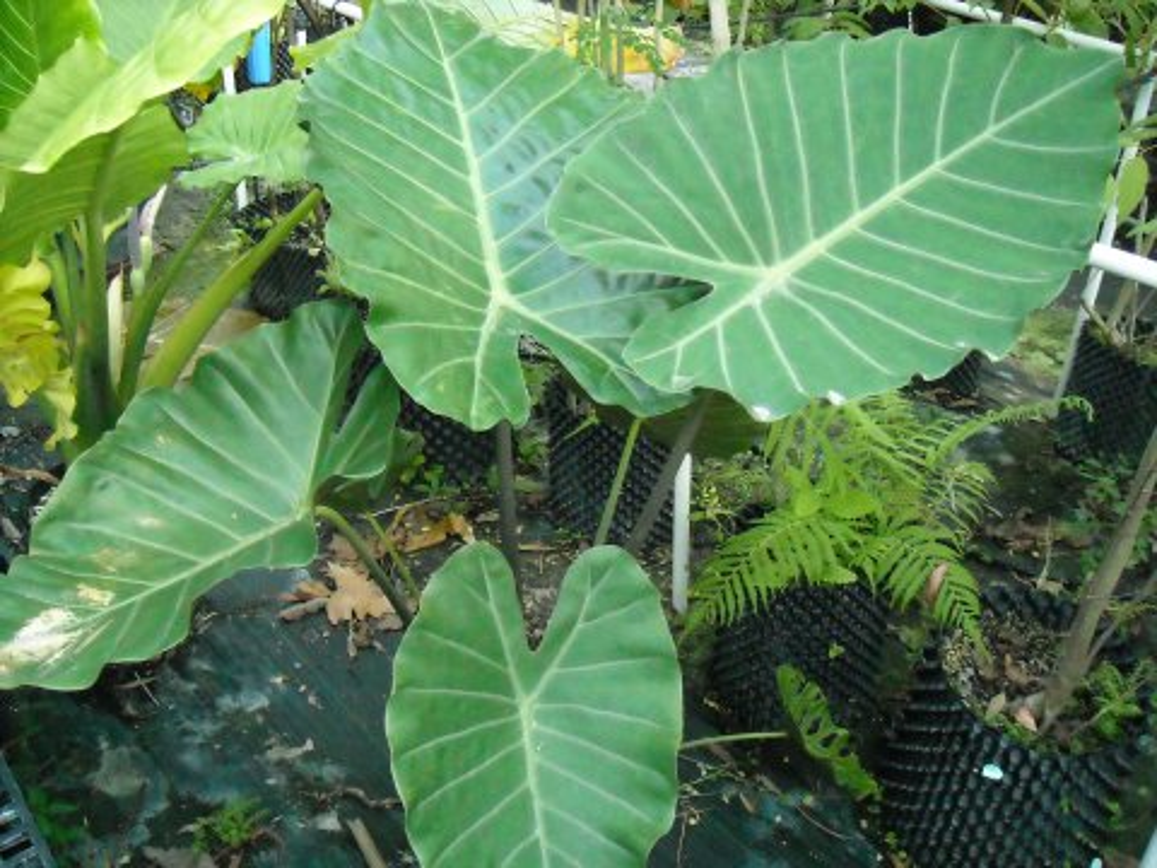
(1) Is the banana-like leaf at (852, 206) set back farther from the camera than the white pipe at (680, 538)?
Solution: No
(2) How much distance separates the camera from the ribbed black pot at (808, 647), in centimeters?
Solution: 230.4 cm
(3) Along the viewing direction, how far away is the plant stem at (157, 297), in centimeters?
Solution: 233.2 cm
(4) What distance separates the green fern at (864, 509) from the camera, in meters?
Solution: 2.196 m
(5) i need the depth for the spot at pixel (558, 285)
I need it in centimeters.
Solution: 189.0 cm
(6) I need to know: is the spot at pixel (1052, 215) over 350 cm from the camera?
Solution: No
